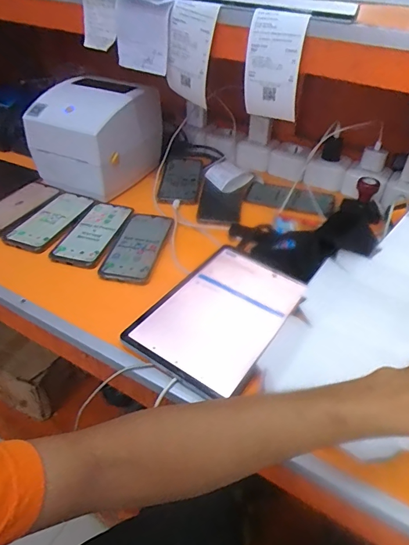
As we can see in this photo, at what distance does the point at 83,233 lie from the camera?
657mm

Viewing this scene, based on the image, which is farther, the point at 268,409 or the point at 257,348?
the point at 257,348

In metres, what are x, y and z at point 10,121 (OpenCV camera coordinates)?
(-0.399, -0.311, 0.818)

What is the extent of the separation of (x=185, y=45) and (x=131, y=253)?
1.081 ft

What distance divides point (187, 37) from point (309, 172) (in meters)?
0.370

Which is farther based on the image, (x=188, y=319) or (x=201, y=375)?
(x=188, y=319)

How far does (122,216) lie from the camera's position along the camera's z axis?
2.316 feet

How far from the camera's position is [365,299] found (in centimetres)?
57.0

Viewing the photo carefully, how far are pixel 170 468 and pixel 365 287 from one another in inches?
15.92

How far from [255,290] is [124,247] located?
221 millimetres

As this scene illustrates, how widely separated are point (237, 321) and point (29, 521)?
32.0cm

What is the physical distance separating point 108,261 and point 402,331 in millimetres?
435

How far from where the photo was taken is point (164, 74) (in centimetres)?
65.4

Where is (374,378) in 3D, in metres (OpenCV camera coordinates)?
(0.136, 0.085, 0.319)

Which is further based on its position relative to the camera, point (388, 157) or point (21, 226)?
point (388, 157)

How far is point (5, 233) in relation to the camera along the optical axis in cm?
66.3

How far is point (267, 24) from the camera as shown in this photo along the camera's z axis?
1.738 ft

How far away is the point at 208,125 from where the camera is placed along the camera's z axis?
0.935 metres

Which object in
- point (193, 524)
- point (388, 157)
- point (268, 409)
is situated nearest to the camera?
point (268, 409)

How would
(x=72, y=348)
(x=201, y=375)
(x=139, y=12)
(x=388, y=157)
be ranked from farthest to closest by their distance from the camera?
(x=388, y=157), (x=139, y=12), (x=72, y=348), (x=201, y=375)

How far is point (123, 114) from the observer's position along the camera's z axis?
0.700m

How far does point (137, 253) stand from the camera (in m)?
0.630

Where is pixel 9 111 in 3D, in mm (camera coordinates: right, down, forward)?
(-383, -316, 782)
